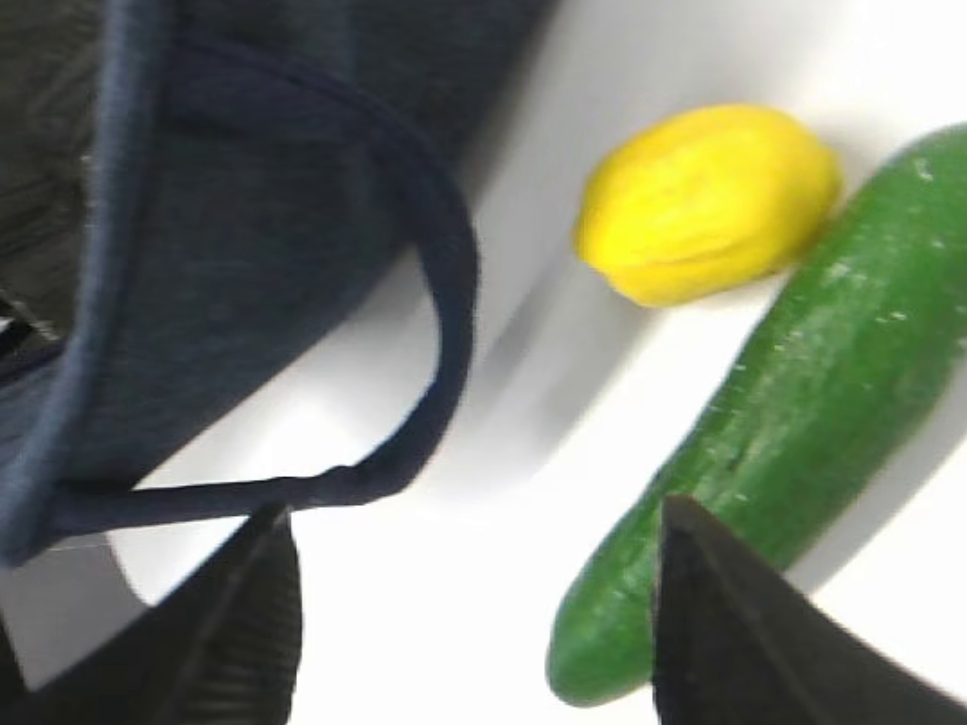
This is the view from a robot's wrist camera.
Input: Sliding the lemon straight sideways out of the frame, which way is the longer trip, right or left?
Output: Left.
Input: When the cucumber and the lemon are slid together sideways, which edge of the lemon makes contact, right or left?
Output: Right.
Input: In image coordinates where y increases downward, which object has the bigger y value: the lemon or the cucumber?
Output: The cucumber.
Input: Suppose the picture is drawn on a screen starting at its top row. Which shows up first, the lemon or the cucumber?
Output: The lemon.
